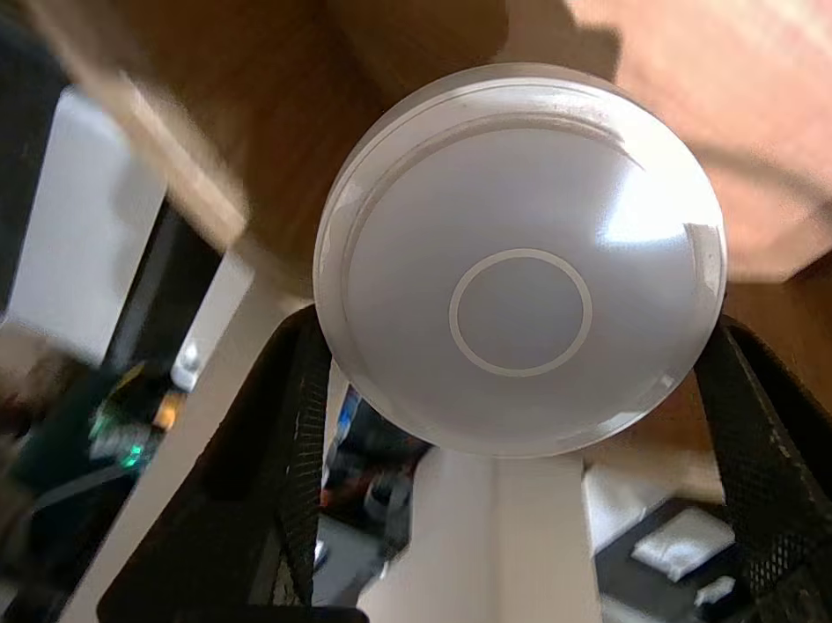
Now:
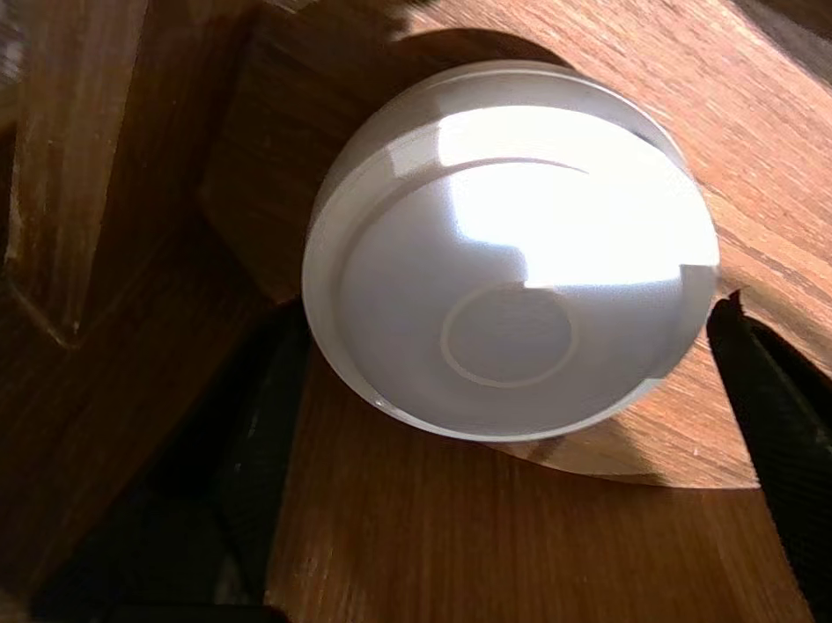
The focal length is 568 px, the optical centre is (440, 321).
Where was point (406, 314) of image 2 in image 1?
moved
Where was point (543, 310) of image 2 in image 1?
moved
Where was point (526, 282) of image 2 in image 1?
moved
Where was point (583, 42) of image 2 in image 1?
out of view
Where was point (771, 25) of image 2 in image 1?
out of view
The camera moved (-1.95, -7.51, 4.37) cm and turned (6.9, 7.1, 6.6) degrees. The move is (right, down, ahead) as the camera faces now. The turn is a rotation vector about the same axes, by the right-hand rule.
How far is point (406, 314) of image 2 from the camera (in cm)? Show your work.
Match in image 1: it moved, so can't triangulate
Depth by eye ~ 9.9 cm
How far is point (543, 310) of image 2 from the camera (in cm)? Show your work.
Match in image 1: it moved, so can't triangulate
Depth by eye ~ 9.8 cm
